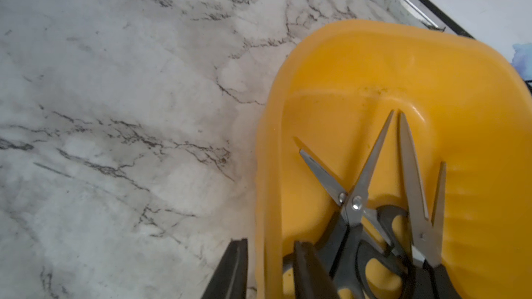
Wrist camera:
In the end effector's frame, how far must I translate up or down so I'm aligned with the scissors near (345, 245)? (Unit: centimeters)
You'd move 4.7 cm down.
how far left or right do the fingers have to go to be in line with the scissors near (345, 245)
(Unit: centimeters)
It's 4.6 cm to the right.
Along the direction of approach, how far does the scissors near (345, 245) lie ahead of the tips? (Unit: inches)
1.5 in from the fingertips.
